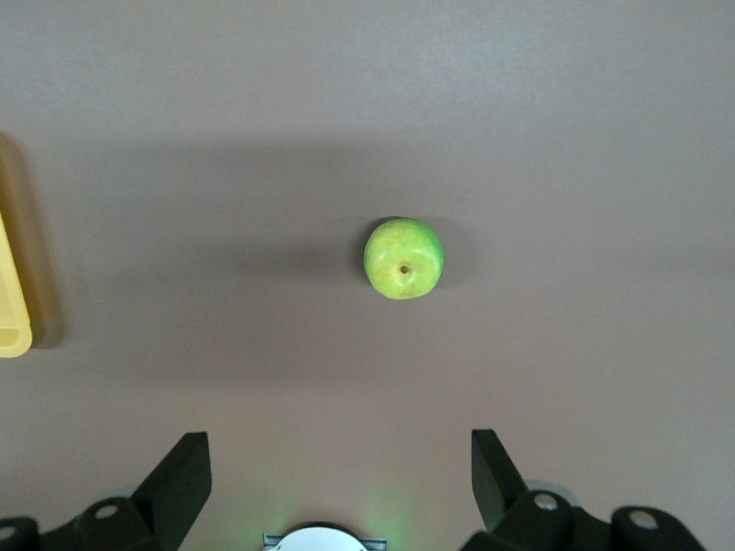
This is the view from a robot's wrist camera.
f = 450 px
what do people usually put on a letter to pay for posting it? a postage stamp
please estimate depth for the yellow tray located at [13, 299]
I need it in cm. 50 cm
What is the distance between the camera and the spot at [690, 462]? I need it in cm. 59 cm
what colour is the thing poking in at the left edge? pale yellow
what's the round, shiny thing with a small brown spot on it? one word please apple
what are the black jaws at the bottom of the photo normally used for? they're used for gripping and picking things up.
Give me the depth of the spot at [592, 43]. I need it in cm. 41 cm
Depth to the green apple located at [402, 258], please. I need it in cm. 43 cm
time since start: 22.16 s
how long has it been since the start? 22.16 seconds
